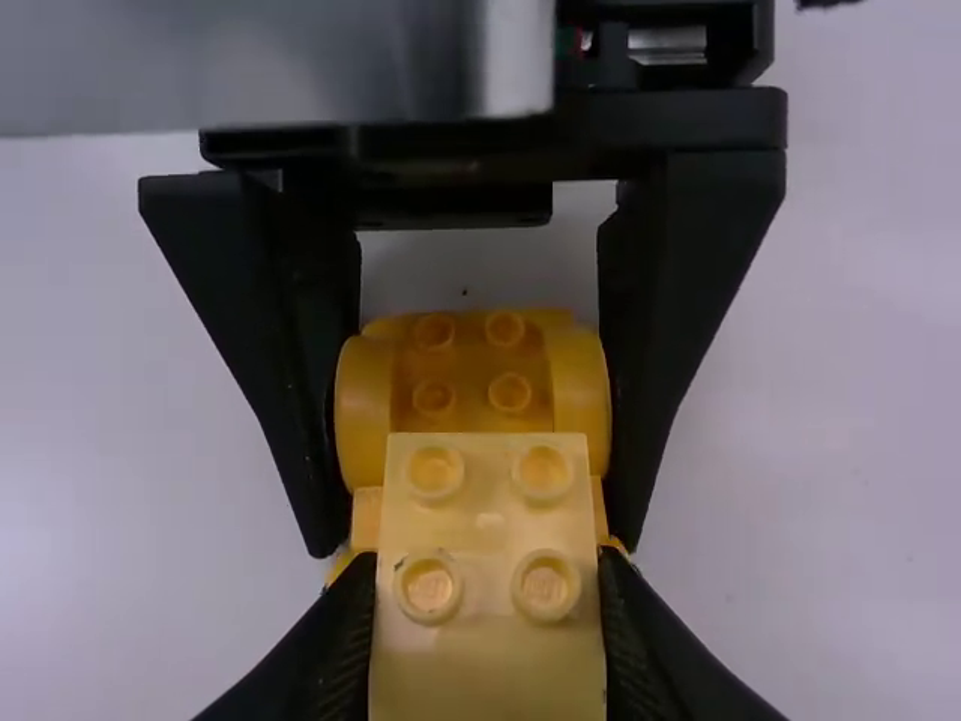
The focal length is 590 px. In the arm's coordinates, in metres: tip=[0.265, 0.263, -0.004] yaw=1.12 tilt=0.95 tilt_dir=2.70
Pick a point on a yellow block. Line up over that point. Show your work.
Yellow block: pixel (488, 612)
Spot straight below the gripper: (486, 583)
Offset right in the picture ≈ 0.001 m
Offset up in the picture ≈ -0.006 m
Picture right, in the arm's axes = (cos(yaw), sin(yaw)) = (cos(1.12), sin(1.12)) = (0.436, 0.900)
Picture up, in the arm's axes = (-sin(yaw), cos(yaw)) = (-0.900, 0.436)
Move = offset right × picture right + offset up × picture up = 0.001 × (0.436, 0.900) + (-0.006) × (-0.900, 0.436) = (0.006, -0.002) m
New position = tip + move = (0.265, 0.263) + (0.006, -0.002) = (0.271, 0.261) m
Length of the move = √(0.006² + (-0.002)²) = 0.006 m
Lined up already (within 0.02 m)? 0.006 < 0.02, so yes
